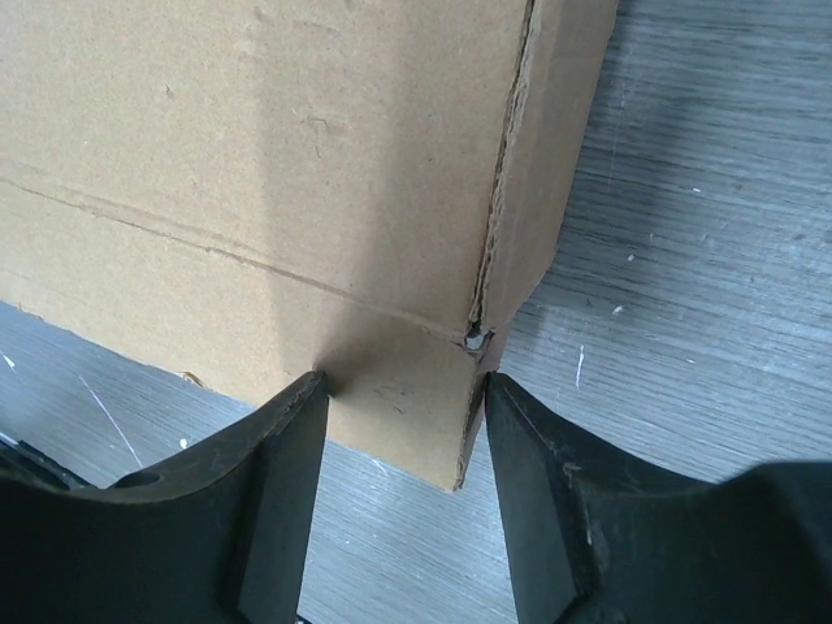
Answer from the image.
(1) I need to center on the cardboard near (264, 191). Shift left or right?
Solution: Easy: left.
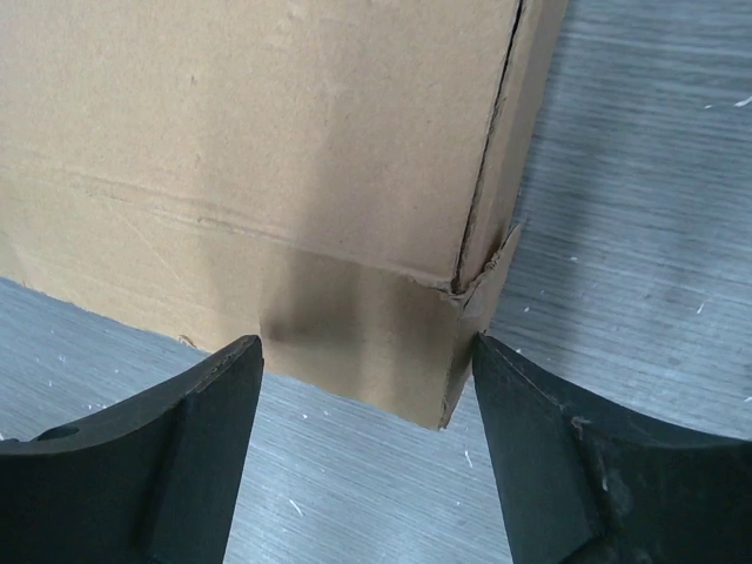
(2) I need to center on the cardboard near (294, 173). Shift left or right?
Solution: Easy: left.
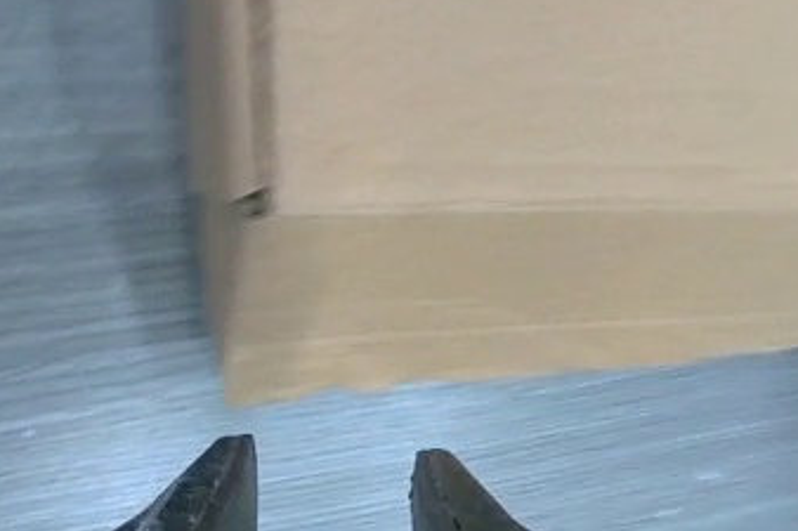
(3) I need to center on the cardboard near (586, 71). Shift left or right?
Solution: Easy: right.
